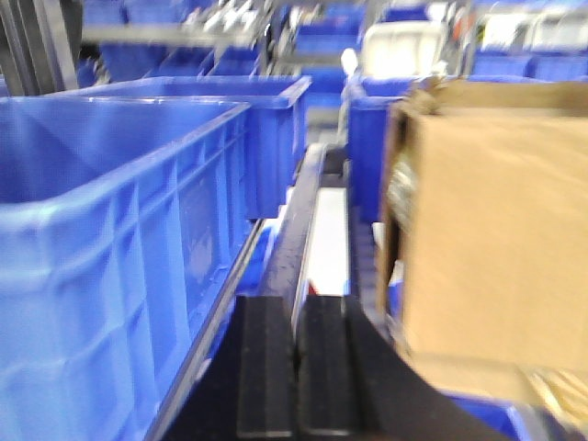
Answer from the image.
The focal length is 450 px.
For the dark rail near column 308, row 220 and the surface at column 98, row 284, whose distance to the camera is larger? the dark rail near column 308, row 220
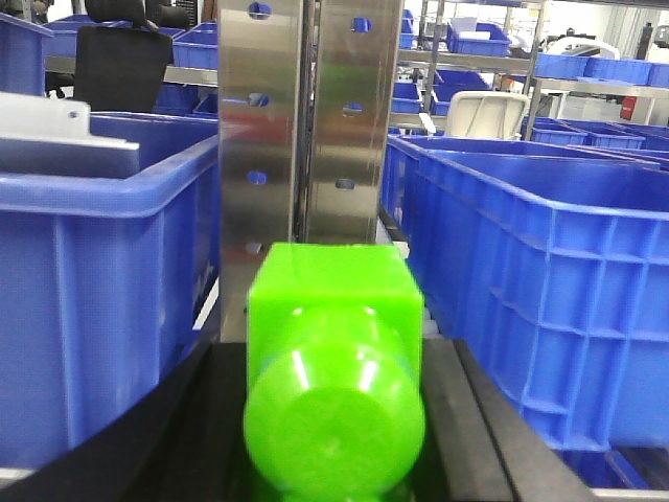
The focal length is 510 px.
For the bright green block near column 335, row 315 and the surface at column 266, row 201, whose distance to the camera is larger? the surface at column 266, row 201
